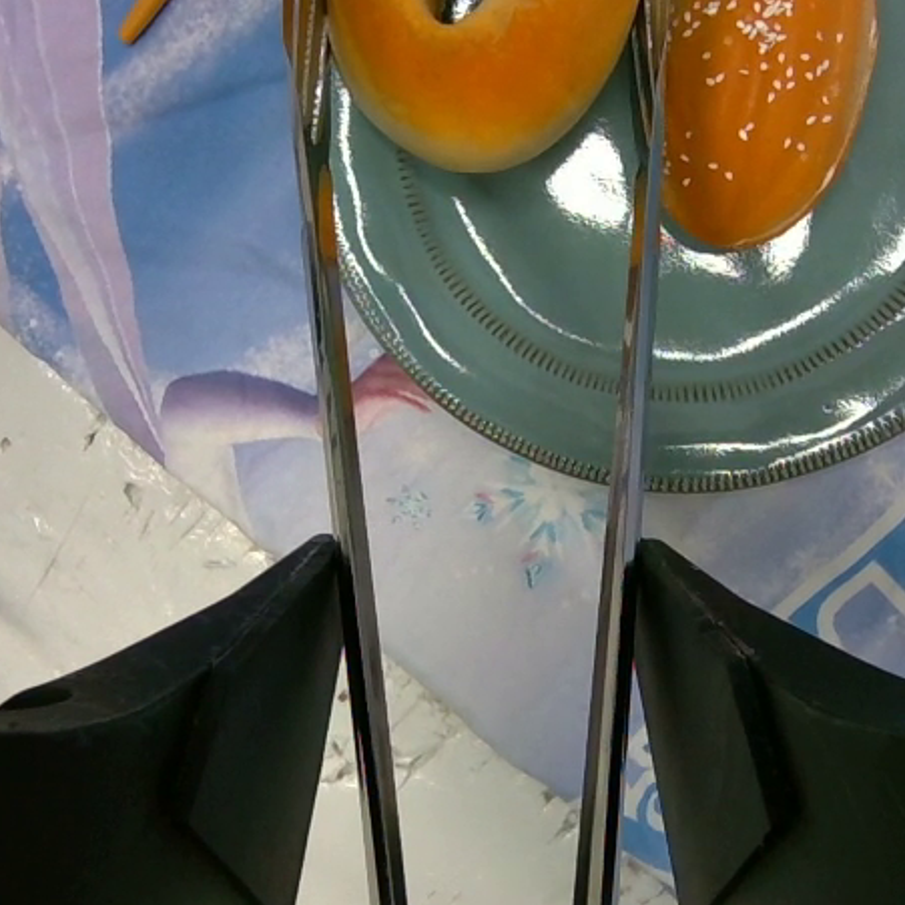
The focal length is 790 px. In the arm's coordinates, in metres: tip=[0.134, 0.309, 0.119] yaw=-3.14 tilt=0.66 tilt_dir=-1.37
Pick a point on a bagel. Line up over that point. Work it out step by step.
Bagel: at (474, 47)
Where the gripper would land: (539, 439)
Offset right in the image: about -0.011 m
Offset up in the image: about 0.102 m
Image right, in the arm's axes = (cos(yaw), sin(yaw)) = (cos(-3.14), sin(-3.14)) = (-1.000, -0.002)
Image up, in the arm's axes = (-sin(yaw), cos(yaw)) = (0.002, -1.000)
Move = offset right * image right + offset up * image up = -0.011 * (-1.000, -0.002) + 0.102 * (0.002, -1.000) = (0.011, -0.102) m
New position = tip + move = (0.134, 0.309) + (0.011, -0.102) = (0.145, 0.207) m
Length of the move = sqrt(0.011^2 + (-0.102)^2) = 0.103 m
Lined up before the move (within 0.02 m)? 0.103 >= 0.02, so no
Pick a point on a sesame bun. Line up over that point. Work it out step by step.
Sesame bun: at (763, 95)
Where the gripper would land: (539, 439)
Offset right in the image: about 0.056 m
Offset up in the image: about 0.092 m
Image right, in the arm's axes = (cos(yaw), sin(yaw)) = (cos(-3.14), sin(-3.14)) = (-1.000, -0.002)
Image up, in the arm's axes = (-sin(yaw), cos(yaw)) = (0.002, -1.000)
Move = offset right * image right + offset up * image up = 0.056 * (-1.000, -0.002) + 0.092 * (0.002, -1.000) = (-0.056, -0.092) m
New position = tip + move = (0.134, 0.309) + (-0.056, -0.092) = (0.078, 0.217) m
Length of the move = sqrt((-0.056)^2 + (-0.092)^2) = 0.108 m
Lined up before the move (within 0.02 m)? 0.108 >= 0.02, so no
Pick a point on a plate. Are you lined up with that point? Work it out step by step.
Plate: at (893, 306)
Where the gripper would land: (539, 439)
Offset right in the image: about 0.102 m
Offset up in the image: about 0.041 m
Image right, in the arm's axes = (cos(yaw), sin(yaw)) = (cos(-3.14), sin(-3.14)) = (-1.000, -0.002)
Image up, in the arm's axes = (-sin(yaw), cos(yaw)) = (0.002, -1.000)
Move = offset right * image right + offset up * image up = 0.102 * (-1.000, -0.002) + 0.041 * (0.002, -1.000) = (-0.102, -0.041) m
New position = tip + move = (0.134, 0.309) + (-0.102, -0.041) = (0.032, 0.268) m
Length of the move = sqrt((-0.102)^2 + (-0.041)^2) = 0.110 m
Lined up (within 0.02 m)? 0.110 >= 0.02, so no
